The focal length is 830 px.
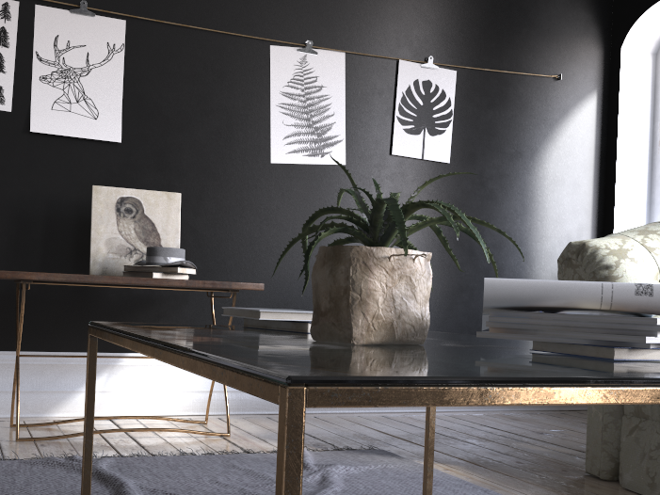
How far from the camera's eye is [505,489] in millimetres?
2970

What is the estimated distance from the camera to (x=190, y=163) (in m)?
4.50

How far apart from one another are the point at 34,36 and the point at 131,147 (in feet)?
2.35

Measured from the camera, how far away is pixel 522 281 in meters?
1.58

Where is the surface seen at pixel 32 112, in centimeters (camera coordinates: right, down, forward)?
(-149, -68, 416)

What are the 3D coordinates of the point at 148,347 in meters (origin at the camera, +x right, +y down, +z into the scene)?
(-0.34, 0.19, 1.54)

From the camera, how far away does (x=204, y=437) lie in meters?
3.76

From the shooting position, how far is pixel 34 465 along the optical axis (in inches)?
115

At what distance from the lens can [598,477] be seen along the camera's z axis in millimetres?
3289

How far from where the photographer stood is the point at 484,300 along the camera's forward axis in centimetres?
158

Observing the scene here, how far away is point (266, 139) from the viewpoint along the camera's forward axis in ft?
15.4

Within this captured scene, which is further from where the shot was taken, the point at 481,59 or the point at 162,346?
the point at 481,59

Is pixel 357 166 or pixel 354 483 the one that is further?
pixel 357 166

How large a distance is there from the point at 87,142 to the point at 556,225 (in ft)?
9.90

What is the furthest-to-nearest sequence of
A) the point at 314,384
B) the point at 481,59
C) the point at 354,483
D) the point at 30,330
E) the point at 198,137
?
the point at 481,59 > the point at 198,137 > the point at 30,330 > the point at 354,483 > the point at 314,384

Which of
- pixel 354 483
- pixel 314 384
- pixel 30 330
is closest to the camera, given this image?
pixel 314 384

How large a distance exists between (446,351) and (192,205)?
3133mm

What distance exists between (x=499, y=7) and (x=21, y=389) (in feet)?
12.0

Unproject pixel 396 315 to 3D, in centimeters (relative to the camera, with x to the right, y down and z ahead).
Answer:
(13, 13, 165)

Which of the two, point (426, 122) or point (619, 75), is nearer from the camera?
point (426, 122)

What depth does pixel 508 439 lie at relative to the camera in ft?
13.6

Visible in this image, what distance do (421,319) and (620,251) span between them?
6.41ft

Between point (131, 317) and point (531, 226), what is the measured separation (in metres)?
2.63
